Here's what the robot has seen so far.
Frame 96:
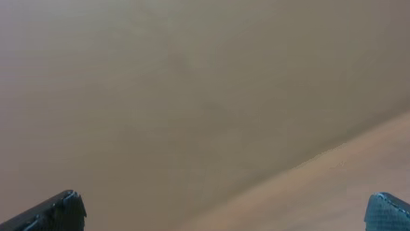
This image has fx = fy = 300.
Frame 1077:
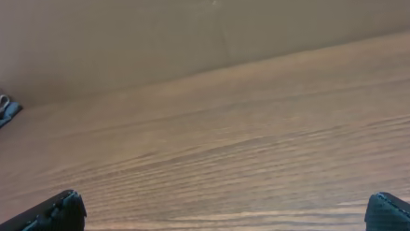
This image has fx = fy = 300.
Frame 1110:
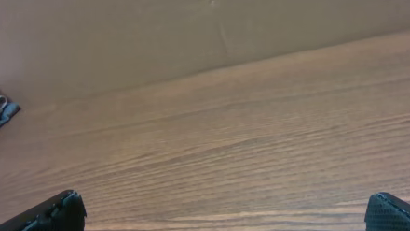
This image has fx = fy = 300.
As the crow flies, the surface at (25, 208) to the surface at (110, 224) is 0.161 m.
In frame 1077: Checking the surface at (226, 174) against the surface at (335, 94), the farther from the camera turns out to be the surface at (335, 94).
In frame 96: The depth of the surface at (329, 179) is 0.548 m.
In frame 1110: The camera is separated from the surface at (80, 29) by 0.644 m.
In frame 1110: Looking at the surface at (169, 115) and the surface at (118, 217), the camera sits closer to the surface at (118, 217).
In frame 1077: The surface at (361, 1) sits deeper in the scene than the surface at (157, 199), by 0.155 m.
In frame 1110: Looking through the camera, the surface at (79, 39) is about 0.658 m away.
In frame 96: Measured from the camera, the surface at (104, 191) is 0.708 m away.
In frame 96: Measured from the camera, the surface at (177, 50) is 0.572 m away.
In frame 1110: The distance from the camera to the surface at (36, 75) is 0.731 m.
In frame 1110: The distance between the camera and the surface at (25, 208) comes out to 0.444 m.
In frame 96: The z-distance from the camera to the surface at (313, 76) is 0.585 m.
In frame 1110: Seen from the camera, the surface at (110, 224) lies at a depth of 0.366 m.
